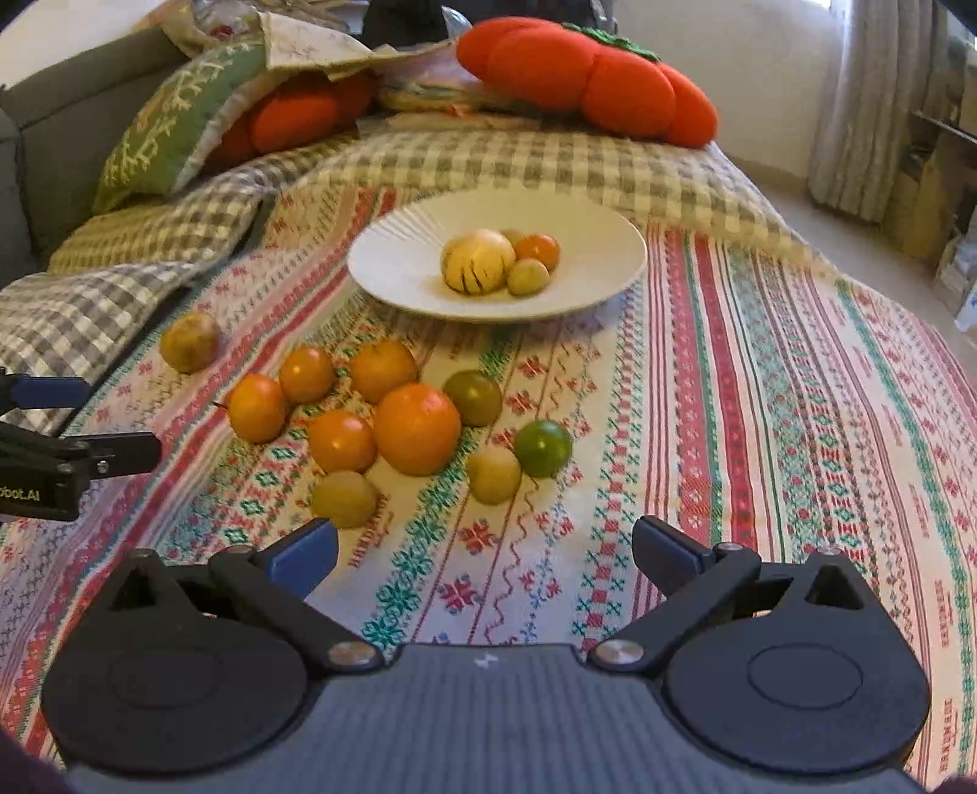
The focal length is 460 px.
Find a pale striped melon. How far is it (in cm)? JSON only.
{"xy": [478, 262], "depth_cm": 29.8}
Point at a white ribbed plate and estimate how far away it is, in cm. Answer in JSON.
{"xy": [397, 275], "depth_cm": 31.1}
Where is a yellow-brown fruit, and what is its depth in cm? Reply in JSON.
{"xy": [190, 341], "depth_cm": 27.6}
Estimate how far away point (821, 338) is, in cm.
29.4
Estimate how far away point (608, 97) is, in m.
0.409
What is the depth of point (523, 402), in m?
0.253
